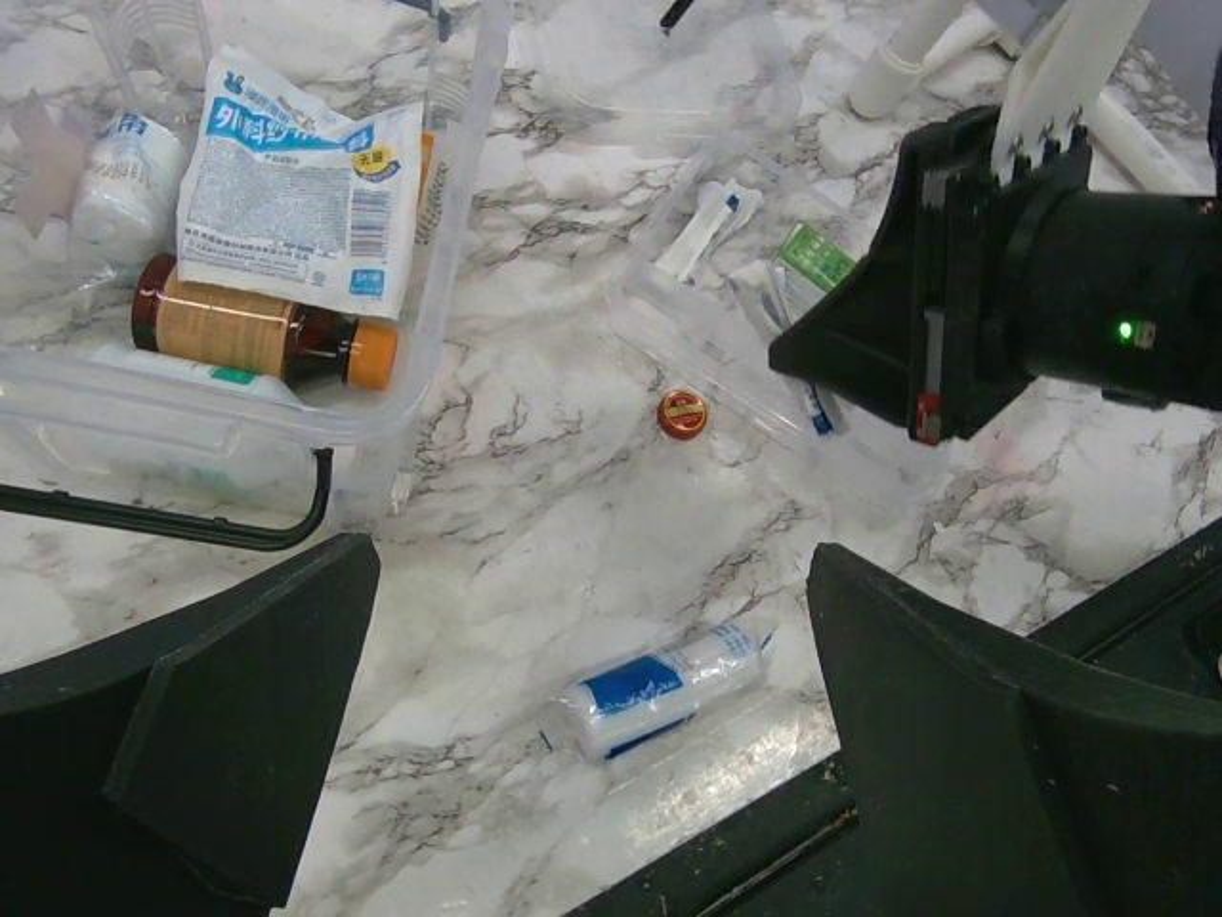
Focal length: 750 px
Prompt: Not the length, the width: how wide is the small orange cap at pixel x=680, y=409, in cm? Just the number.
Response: 2.7

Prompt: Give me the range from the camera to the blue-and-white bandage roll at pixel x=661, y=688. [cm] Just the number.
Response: 30.8

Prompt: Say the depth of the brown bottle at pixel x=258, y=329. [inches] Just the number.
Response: 11.8

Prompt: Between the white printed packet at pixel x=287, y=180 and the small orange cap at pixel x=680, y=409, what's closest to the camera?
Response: white printed packet

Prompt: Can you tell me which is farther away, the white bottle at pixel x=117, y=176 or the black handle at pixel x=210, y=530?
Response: white bottle

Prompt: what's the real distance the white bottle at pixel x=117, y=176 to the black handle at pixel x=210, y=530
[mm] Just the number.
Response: 153

